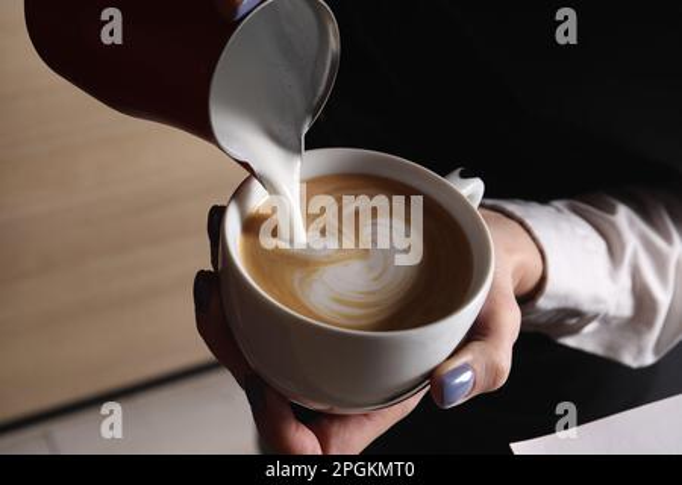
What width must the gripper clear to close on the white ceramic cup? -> 110 mm
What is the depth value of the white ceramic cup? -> 543 mm
